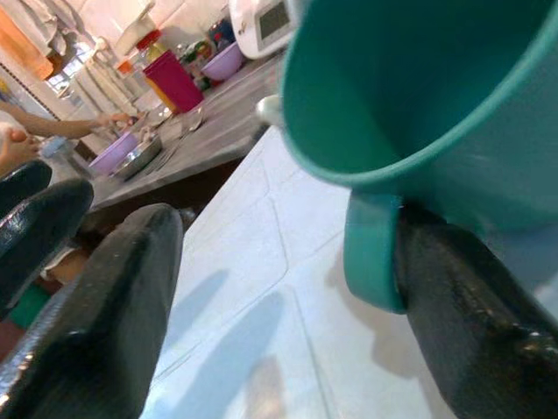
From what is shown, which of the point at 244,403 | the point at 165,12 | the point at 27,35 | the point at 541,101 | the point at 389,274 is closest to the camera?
the point at 541,101

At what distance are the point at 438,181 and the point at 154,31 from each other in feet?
3.784

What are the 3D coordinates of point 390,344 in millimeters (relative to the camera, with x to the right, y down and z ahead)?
(41, 50, 131)

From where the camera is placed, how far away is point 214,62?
3.171 feet

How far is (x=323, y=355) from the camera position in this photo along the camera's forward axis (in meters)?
0.146

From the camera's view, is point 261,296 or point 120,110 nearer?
point 261,296

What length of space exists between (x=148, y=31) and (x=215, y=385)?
3.603ft

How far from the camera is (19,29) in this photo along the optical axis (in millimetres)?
1188

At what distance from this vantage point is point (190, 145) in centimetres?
67.8

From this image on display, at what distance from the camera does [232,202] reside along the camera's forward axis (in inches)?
13.37

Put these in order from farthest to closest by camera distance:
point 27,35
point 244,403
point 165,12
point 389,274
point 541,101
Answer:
point 27,35, point 165,12, point 244,403, point 389,274, point 541,101

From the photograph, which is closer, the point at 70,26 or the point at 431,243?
the point at 431,243

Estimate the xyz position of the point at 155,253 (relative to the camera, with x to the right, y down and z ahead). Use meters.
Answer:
(-0.027, 0.009, 0.076)

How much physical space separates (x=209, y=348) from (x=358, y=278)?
5.23 inches

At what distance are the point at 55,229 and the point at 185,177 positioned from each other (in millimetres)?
413

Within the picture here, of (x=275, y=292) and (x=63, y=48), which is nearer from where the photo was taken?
(x=275, y=292)

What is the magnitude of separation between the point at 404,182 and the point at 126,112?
139.4cm

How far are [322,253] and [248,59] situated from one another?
3.152 feet

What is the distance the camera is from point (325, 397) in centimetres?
13.2

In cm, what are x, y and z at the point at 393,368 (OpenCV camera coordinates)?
(4.0, 5.6, 12.4)

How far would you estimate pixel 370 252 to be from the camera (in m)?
0.088

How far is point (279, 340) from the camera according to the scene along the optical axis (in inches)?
6.62

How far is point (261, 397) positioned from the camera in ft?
0.494
